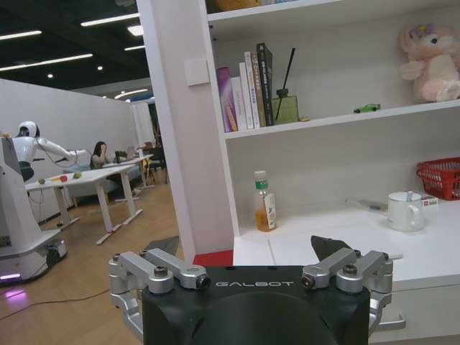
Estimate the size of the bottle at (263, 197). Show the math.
Real size ≈ 20.6 cm
Edges: (260, 170), (267, 231)
Size in pixels = √((267 - 260)² + (231 - 170)²) = 61 px
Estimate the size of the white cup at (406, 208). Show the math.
Real size ≈ 11.3 cm
Edges: (406, 192), (406, 231)
Size in pixels = 231 - 192 = 39 px
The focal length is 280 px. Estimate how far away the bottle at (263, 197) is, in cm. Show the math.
Depth = focal length × real size / size in pixels = 280 × 20.6 / 61 = 94.6 cm
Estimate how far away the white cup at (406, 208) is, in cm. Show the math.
Depth = focal length × real size / size in pixels = 280 × 11.3 / 39 = 81.1 cm
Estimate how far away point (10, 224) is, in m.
2.434
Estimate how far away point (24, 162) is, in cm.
261.7
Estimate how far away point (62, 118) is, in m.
4.767
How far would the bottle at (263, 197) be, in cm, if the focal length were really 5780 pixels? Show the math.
Depth = focal length × real size / size in pixels = 5780 × 20.6 / 61 = 1951.9 cm
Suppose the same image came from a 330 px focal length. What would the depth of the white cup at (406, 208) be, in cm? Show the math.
Depth = focal length × real size / size in pixels = 330 × 11.3 / 39 = 95.6 cm
